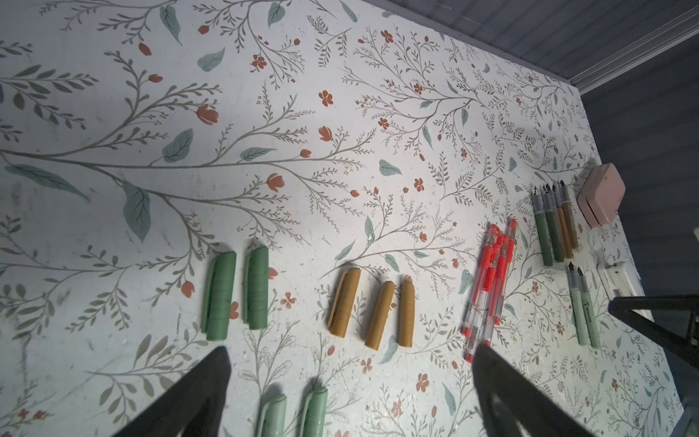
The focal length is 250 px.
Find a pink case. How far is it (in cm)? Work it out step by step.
Position in the image: (603, 190)
Endpoints: (583, 186), (620, 203)
Size in the image = sqrt((620 - 583)^2 + (203 - 186)^2) = 41 px
Physical size ≈ 8.0 cm
Depth = focal length * physical size / size in the image = 250 * 8.0 / 41 = 48.8 cm
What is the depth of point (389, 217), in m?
0.268
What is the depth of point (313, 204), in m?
0.230
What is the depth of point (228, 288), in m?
0.177
